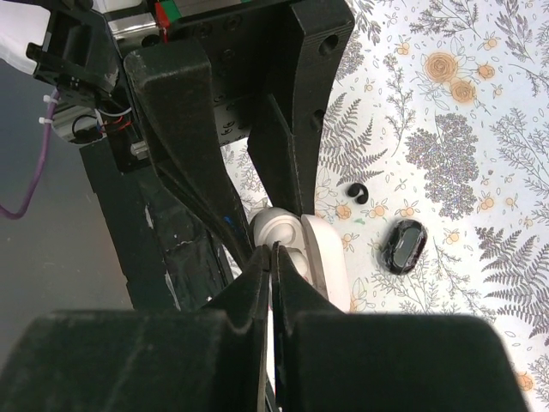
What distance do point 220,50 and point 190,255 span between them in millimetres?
343

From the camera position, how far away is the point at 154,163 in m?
0.162

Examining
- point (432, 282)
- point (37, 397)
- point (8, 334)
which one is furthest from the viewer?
point (8, 334)

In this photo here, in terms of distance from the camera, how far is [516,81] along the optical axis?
415 millimetres

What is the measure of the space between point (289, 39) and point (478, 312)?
0.411 metres

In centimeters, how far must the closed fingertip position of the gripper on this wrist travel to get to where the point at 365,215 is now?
28.7

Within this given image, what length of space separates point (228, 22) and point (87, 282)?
0.425 metres

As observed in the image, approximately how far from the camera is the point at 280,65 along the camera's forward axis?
4.91 inches

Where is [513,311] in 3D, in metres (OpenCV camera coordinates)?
(0.282, 0.120, 0.394)

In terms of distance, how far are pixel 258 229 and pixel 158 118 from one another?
0.230 feet

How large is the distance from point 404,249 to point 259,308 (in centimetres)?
33.7

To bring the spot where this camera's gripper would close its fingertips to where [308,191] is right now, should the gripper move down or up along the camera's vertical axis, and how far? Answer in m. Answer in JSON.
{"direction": "up", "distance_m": 0.027}

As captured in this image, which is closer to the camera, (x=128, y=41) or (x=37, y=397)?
(x=37, y=397)

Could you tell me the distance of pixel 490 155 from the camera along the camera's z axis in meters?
0.410

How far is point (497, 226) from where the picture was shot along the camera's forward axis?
1.322 feet

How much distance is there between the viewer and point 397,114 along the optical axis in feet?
1.379

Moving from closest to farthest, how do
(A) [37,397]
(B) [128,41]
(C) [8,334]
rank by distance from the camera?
(A) [37,397]
(B) [128,41]
(C) [8,334]

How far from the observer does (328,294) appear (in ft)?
0.500

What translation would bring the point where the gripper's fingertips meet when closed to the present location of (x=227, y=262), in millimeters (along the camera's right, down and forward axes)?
(-57, 46, 272)

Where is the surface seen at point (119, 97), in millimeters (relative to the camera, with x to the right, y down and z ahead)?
(-184, -133, 398)

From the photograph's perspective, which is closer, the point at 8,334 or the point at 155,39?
the point at 155,39

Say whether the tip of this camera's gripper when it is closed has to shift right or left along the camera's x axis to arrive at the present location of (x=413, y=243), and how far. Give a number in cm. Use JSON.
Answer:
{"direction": "right", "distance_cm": 16.0}

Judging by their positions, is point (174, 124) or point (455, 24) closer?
point (174, 124)

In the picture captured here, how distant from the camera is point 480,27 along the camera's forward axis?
42.3 centimetres

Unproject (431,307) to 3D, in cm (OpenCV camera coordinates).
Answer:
(18.7, 11.7, 40.0)

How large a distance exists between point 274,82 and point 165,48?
0.053m

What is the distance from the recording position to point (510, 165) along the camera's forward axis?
1.337 feet
